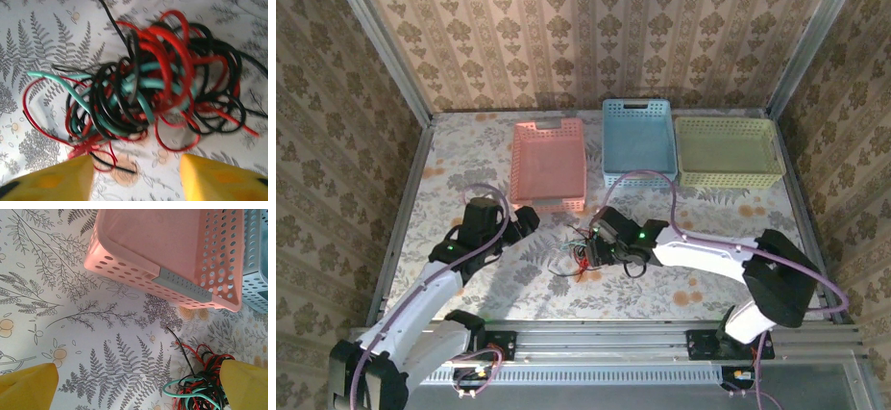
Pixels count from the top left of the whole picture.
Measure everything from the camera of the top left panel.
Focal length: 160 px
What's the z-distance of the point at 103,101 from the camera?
10.0 centimetres

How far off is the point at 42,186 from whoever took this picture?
6.4 centimetres

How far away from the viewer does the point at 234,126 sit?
13.1 centimetres

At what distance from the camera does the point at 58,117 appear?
17.3 centimetres

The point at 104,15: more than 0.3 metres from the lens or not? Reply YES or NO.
NO

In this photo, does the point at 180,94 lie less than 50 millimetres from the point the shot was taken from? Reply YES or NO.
NO

